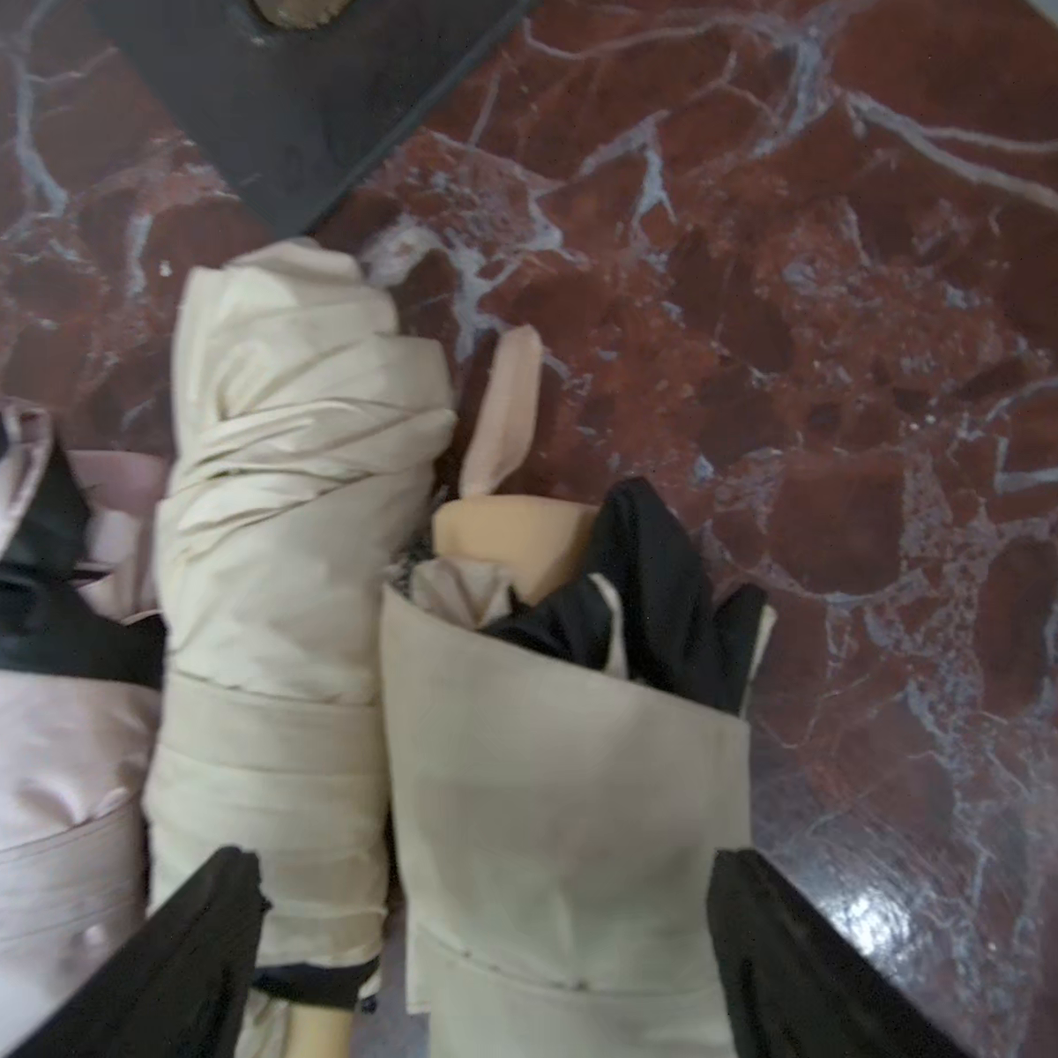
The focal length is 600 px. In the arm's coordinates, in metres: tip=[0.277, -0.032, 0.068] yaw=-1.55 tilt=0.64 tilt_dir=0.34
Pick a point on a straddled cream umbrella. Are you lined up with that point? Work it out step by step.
Straddled cream umbrella: pixel (571, 777)
Spot straight below the gripper: (501, 847)
Error right in the picture ≈ 0.012 m
Error up in the picture ≈ 0.012 m
Picture right, in the arm's axes = (cos(yaw), sin(yaw)) = (cos(-1.55), sin(-1.55)) = (0.021, -1.000)
Picture up, in the arm's axes = (-sin(yaw), cos(yaw)) = (1.000, 0.021)
Move = error right × picture right + error up × picture up = 0.012 × (0.021, -1.000) + 0.012 × (1.000, 0.021) = (0.012, -0.012) m
Target = tip + move = (0.277, -0.032) + (0.012, -0.012) = (0.289, -0.044) m
Distance to move = √(0.012² + (-0.012)²) = 0.017 m
Lined up (within 0.02 m)? 0.017 < 0.02, so yes
